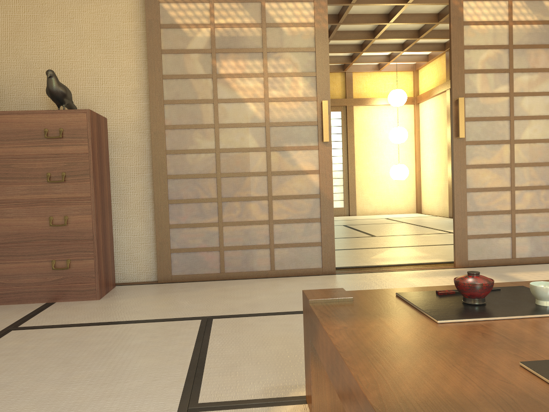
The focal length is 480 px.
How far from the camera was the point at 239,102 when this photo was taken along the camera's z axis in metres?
3.49

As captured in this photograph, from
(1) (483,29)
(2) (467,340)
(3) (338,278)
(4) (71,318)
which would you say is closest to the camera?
(2) (467,340)

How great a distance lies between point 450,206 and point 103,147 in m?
6.64

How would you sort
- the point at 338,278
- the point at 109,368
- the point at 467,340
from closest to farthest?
the point at 467,340 < the point at 109,368 < the point at 338,278

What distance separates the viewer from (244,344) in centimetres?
205

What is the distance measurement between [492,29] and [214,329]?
305 centimetres

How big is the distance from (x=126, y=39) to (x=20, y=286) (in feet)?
6.16

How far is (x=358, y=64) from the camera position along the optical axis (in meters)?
9.53

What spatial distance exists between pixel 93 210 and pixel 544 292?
99.6 inches

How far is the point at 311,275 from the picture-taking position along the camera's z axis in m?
3.54

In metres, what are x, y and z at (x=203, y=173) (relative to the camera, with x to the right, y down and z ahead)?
(-0.52, -0.24, 3.49)

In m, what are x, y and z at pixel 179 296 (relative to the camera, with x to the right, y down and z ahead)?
(-0.60, 0.57, 2.99)

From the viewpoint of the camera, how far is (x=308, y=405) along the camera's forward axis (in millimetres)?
1459

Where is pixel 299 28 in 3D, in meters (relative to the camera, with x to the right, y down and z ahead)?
(0.18, -1.30, 3.50)

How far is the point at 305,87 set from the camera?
352cm

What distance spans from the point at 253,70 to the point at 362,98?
648 cm

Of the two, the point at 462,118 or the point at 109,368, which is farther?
the point at 462,118

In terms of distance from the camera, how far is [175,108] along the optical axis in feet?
11.3

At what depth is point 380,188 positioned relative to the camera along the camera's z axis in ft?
31.9

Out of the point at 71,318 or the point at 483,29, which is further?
the point at 483,29

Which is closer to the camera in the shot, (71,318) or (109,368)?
(109,368)

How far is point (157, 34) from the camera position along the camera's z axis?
341cm

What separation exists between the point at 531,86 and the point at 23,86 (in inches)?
150
